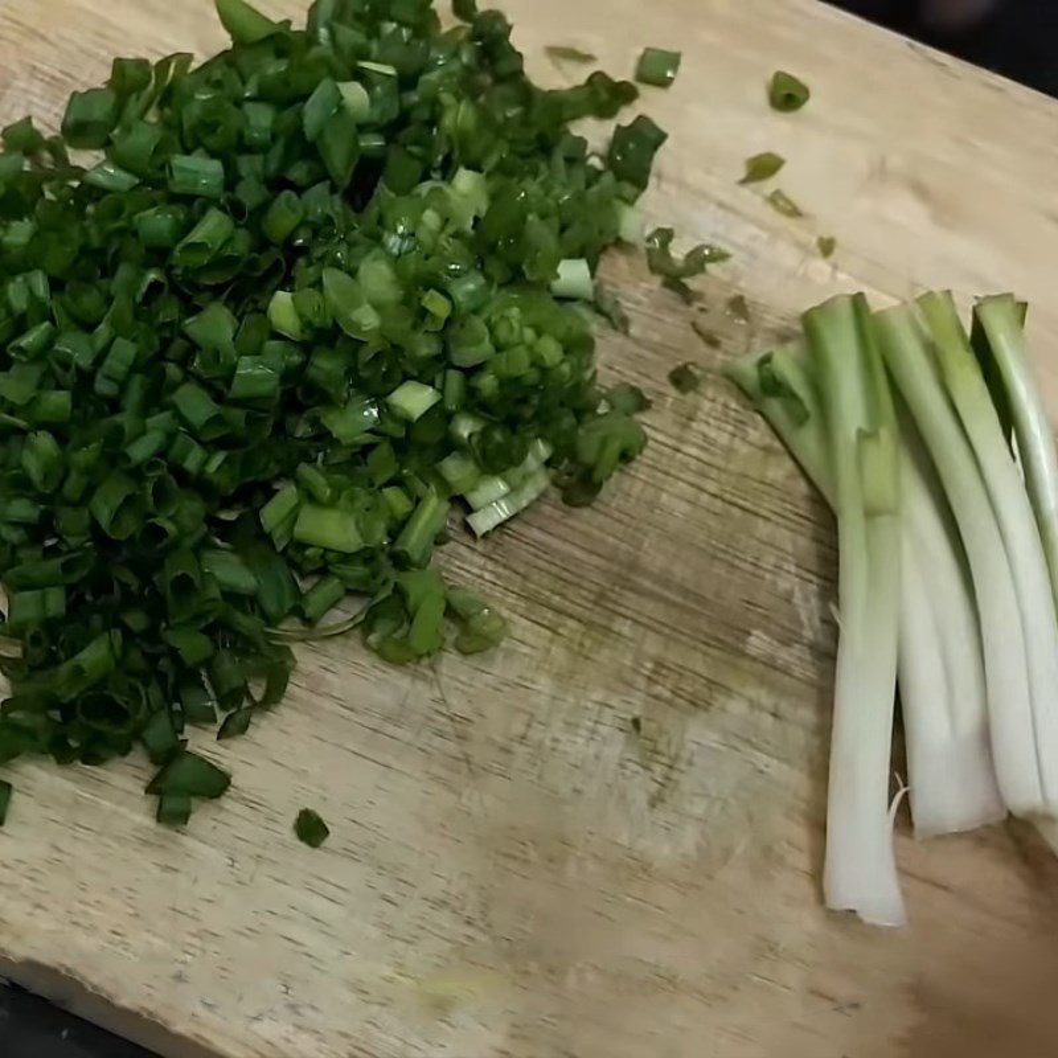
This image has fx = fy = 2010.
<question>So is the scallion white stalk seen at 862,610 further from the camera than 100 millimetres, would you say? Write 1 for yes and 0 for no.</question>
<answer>1</answer>
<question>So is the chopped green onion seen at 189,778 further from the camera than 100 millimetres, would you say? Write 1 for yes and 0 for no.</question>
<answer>1</answer>
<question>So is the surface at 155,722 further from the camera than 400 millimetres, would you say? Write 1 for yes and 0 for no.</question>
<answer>0</answer>
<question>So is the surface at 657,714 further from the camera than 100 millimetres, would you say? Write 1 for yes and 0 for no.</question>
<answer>1</answer>
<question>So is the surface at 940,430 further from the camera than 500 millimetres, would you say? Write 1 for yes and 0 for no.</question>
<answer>0</answer>
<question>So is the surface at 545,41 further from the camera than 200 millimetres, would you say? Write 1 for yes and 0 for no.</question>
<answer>1</answer>
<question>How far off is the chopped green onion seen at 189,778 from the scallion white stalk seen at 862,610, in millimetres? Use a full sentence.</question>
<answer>In the real scene, the scallion white stalk seen at 862,610 and the chopped green onion seen at 189,778 are separated by 96 millimetres, point to point.</answer>
